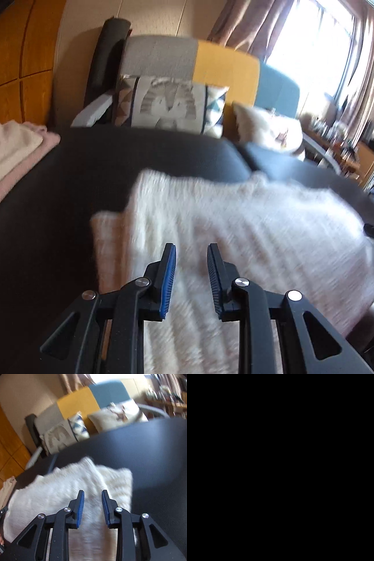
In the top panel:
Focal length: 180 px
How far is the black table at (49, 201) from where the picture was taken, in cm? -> 18.3 centimetres
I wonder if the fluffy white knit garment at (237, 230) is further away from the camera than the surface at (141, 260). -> yes
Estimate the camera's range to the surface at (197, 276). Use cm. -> 12.3 centimetres
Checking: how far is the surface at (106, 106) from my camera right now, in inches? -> 24.9 inches
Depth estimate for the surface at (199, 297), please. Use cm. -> 10.9 centimetres
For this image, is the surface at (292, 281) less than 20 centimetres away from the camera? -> yes
